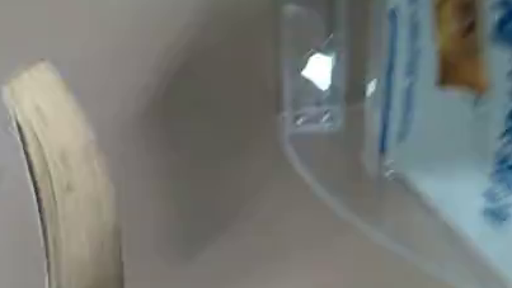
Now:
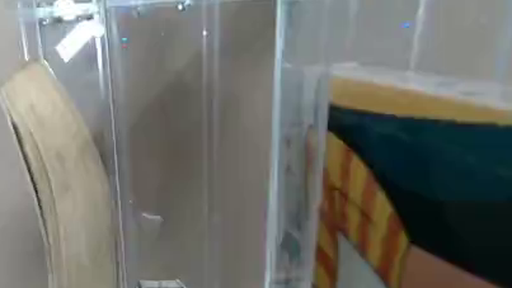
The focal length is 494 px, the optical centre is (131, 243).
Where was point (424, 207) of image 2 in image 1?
moved
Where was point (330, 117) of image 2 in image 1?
moved
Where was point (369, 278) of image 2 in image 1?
out of view
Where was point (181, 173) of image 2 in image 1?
out of view
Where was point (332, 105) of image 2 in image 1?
moved
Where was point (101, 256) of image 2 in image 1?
moved
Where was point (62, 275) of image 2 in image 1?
moved
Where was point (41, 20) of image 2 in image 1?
out of view
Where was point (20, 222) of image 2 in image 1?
out of view
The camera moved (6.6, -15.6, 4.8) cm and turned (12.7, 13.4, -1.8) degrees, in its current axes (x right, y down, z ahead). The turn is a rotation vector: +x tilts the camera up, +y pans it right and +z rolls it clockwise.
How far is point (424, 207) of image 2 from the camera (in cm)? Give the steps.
In image 1: it moved, so can't triangulate
Depth ≈ 9.3 cm
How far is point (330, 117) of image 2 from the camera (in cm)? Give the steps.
In image 1: it moved, so can't triangulate
Depth ≈ 11.9 cm
